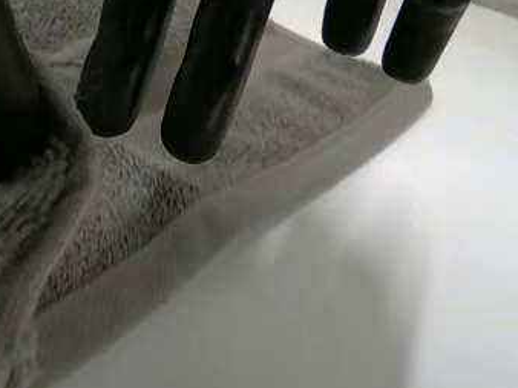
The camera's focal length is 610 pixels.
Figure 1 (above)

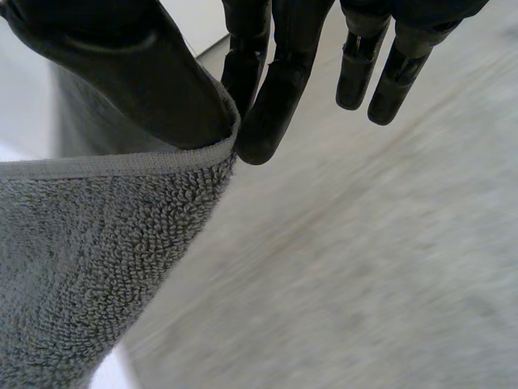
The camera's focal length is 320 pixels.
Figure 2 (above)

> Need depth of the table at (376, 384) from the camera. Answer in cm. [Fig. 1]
24.7 cm
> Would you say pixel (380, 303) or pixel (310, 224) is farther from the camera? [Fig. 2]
pixel (310, 224)
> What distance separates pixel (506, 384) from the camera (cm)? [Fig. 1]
27.1 cm
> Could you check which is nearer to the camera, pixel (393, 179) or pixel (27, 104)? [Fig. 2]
pixel (393, 179)
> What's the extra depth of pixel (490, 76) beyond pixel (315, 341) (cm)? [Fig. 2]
10.3 cm
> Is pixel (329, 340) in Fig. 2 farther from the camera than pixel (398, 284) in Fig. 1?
yes
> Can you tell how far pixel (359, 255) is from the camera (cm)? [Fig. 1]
29.3 cm
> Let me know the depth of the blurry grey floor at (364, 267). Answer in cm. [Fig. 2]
56.5 cm
